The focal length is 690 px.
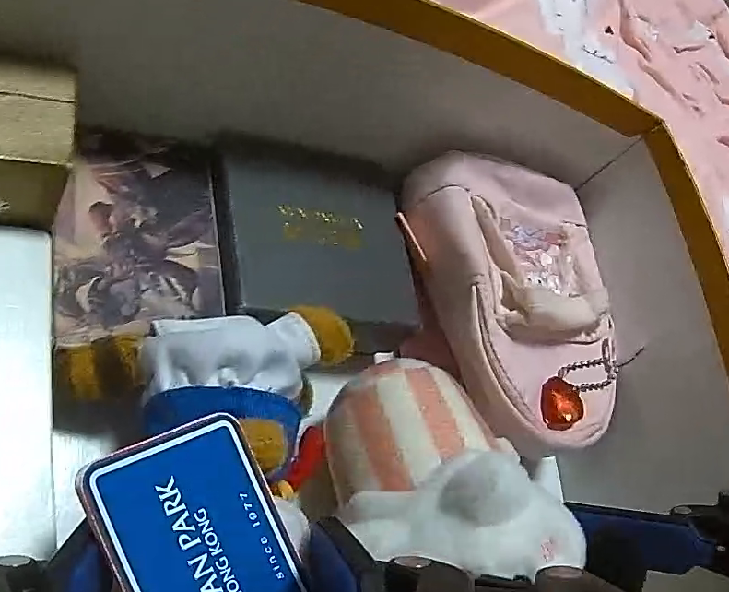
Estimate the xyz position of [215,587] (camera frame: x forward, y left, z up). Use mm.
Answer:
(122, 27, -56)

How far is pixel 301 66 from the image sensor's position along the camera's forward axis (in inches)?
8.86

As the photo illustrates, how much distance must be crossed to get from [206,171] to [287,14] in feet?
0.23

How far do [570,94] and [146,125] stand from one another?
163 mm

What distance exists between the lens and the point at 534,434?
0.807ft

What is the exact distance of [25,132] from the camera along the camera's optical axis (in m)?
0.17

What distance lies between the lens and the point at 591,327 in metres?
0.28

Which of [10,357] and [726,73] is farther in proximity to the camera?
[726,73]

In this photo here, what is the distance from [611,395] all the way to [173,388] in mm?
189

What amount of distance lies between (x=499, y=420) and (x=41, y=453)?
157mm

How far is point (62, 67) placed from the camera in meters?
0.19

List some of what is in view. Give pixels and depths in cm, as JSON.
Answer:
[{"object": "grey case", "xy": [319, 244], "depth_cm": 24.4}, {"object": "pink pouch", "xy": [512, 300], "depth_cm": 25.5}, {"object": "tiger toy", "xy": [217, 383], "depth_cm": 17.2}, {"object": "picture card", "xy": [135, 244], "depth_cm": 21.5}, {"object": "red heart charm", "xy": [563, 406], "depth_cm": 25.4}]

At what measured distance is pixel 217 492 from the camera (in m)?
0.13

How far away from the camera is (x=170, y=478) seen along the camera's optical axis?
128mm

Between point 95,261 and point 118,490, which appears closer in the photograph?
point 118,490

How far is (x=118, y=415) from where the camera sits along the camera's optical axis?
197mm

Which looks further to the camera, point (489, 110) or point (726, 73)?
point (726, 73)

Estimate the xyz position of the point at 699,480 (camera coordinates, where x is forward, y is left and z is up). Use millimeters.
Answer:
(248, -139, -68)
